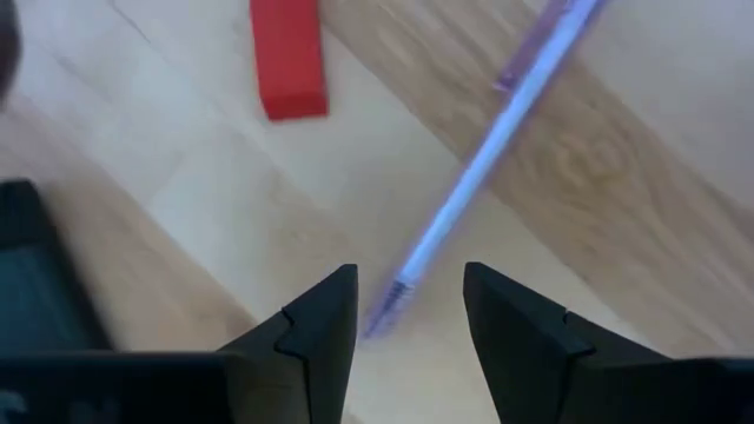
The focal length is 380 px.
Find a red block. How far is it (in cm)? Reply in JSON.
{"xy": [289, 86], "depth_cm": 11.8}
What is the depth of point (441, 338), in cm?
12.7
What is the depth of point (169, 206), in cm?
13.0
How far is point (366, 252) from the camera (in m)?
0.126
